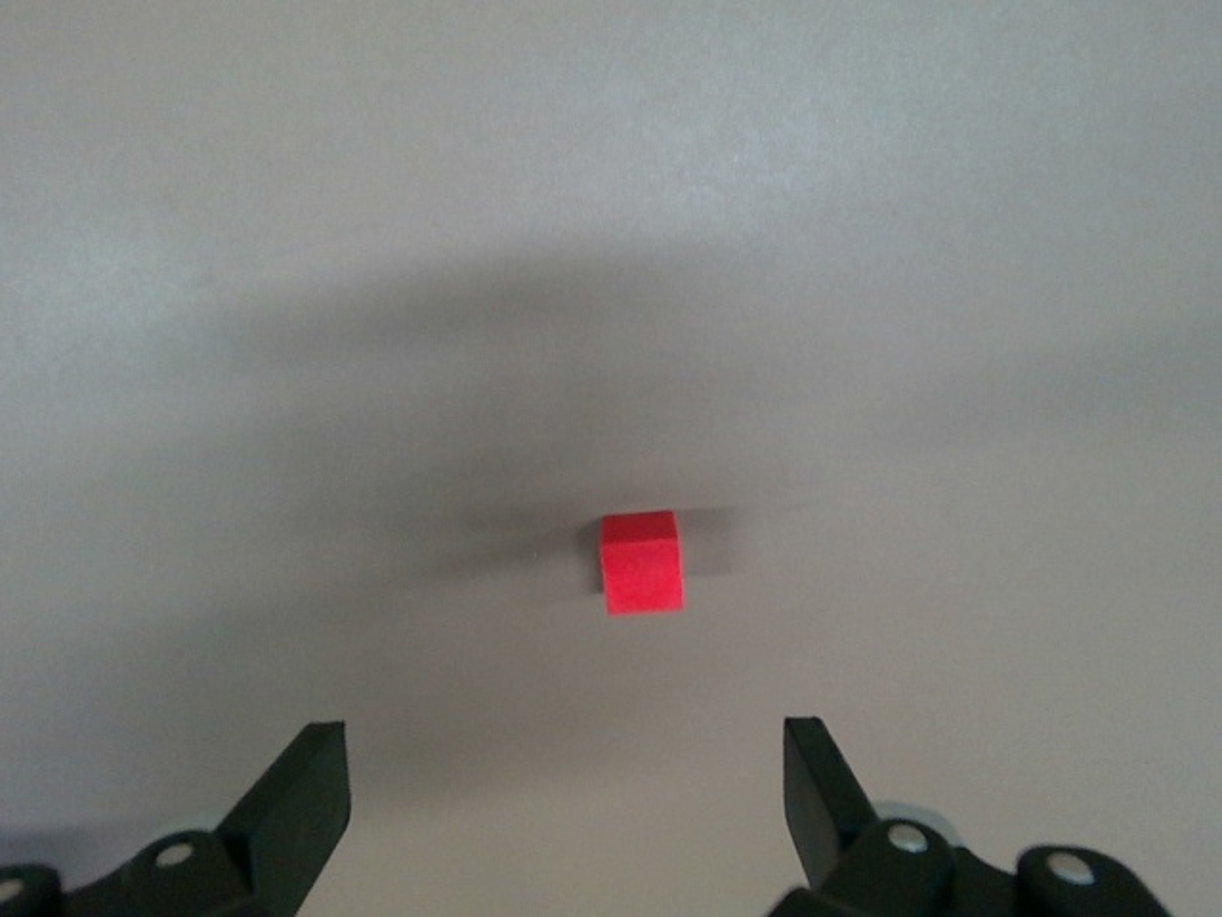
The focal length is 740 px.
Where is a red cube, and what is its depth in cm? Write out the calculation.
Pixel: (638, 543)
Edges: (637, 515), (645, 612)
Apparent span = √((645 - 637)² + (612 - 515)²) = 97 px
Actual span ≈ 4.5 cm
Distance = focal length × actual span / apparent span = 740 × 4.5 / 97 = 34.3 cm
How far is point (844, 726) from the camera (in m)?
0.40
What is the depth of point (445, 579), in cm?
37.0
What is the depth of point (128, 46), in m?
0.29
